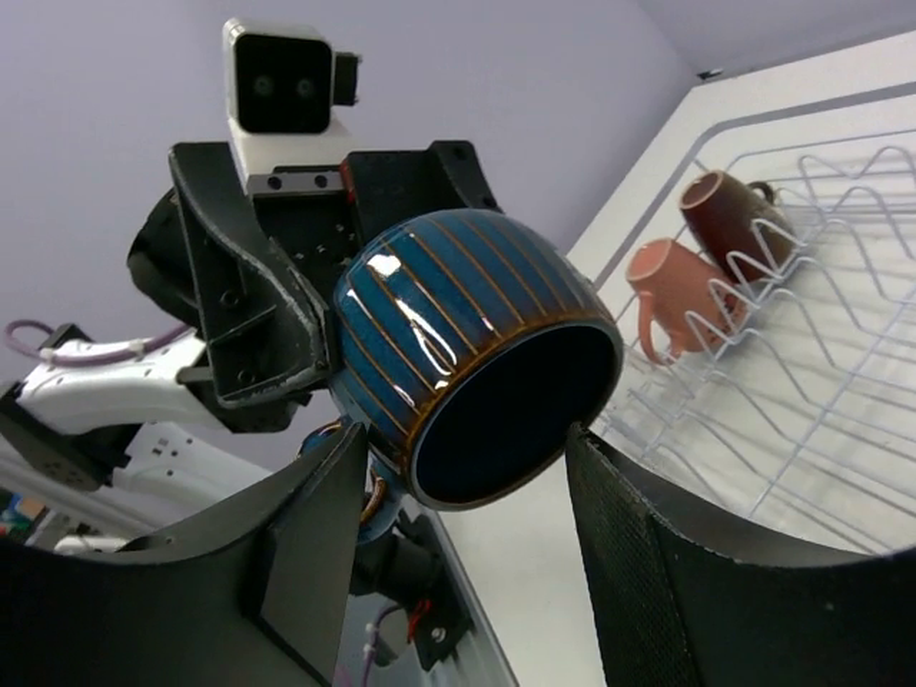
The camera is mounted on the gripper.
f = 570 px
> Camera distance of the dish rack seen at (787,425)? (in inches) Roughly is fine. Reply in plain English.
The z-distance from the camera to the dish rack is 16 inches.
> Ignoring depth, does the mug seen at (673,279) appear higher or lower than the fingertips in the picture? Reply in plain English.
The mug seen at (673,279) is higher in the picture.
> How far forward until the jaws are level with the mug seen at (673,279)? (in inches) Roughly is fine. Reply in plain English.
Ignoring sideways offset, the mug seen at (673,279) is ahead of the fingertips along the gripper's pointing direction by 10 inches.
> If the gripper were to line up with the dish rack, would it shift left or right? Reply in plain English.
For alignment with the dish rack, the direction of travel is right.
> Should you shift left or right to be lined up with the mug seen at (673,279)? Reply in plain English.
With the gripper as reference, the mug seen at (673,279) sits to the right.
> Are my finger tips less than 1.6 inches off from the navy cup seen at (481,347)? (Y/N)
Y
